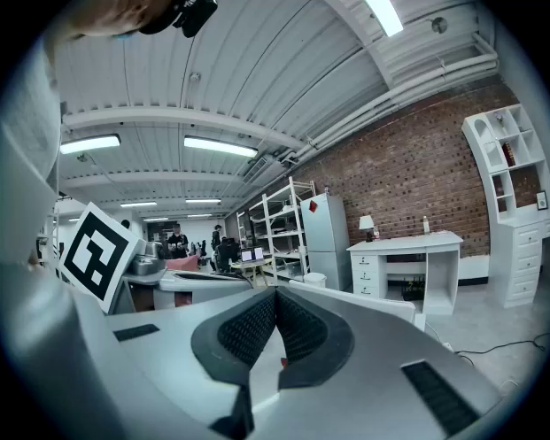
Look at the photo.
Estimate the camera's range to point (265, 174). Report lengths in metres. -> 3.40 meters.
depth of point (287, 174)
Report lengths in metres. -> 3.42 meters.
Please estimate how far point (370, 290) lies from point (351, 157). Report lengths in metres. -> 2.09 meters.
Okay, how far behind point (370, 290) does point (351, 157) sit? Report lengths in metres. -> 0.76 meters.
In terms of distance to the camera, which is greater: point (169, 217) or point (392, 166)? -> Point (169, 217).
